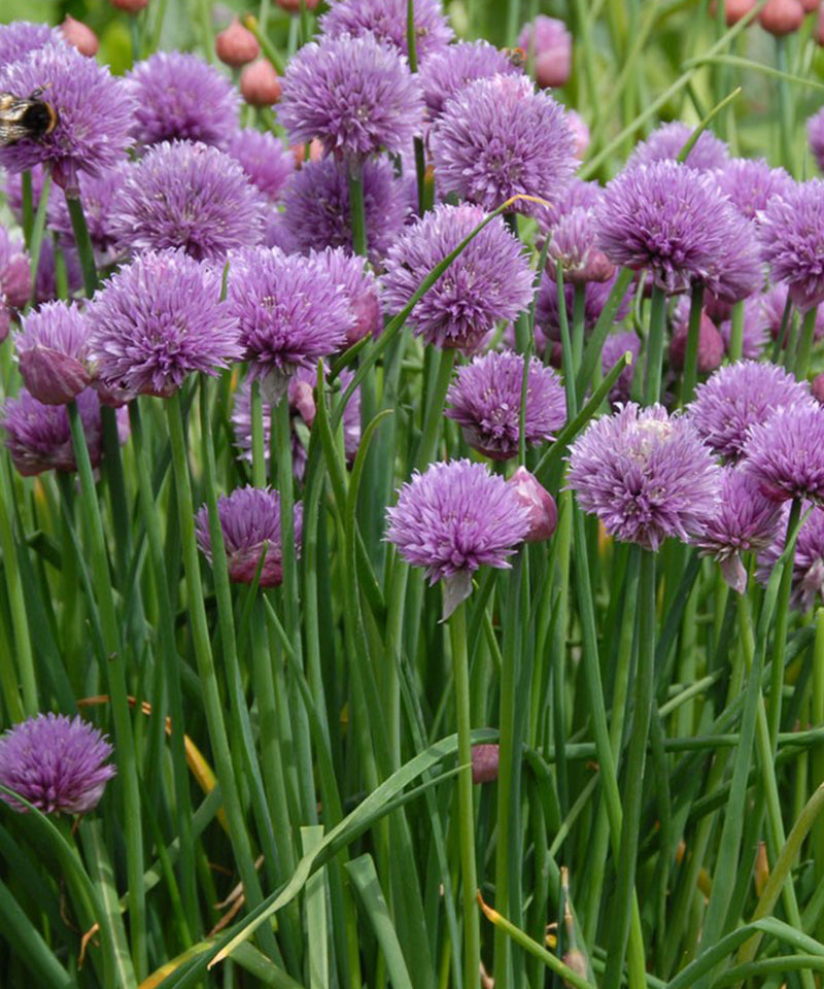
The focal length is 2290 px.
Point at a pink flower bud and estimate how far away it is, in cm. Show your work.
Location: (535, 505)
Edges: (520, 467), (548, 538)
Size in the image = √((548 − 520)² + (538 − 467)²) = 76 px
Real size ≈ 1.6 cm
Distance = focal length × real size ÷ size in the image = 2290 × 1.6 ÷ 76 = 48.2 cm
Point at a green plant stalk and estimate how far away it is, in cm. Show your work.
Location: (115, 694)
Edges: (72, 404), (146, 973)
Size in the image = √((146 − 72)² + (973 − 404)²) = 574 px
Real size ≈ 13.7 cm
Distance = focal length × real size ÷ size in the image = 2290 × 13.7 ÷ 574 = 54.7 cm
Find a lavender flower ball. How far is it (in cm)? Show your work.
Location: (678, 231)
Edges: (606, 190), (760, 278)
Size in the image = √((760 − 606)² + (278 − 190)²) = 177 px
Real size ≈ 4.2 cm
Distance = focal length × real size ÷ size in the image = 2290 × 4.2 ÷ 177 = 54.3 cm
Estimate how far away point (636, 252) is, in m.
0.54
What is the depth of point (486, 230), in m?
0.52
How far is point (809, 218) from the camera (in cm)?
56.3
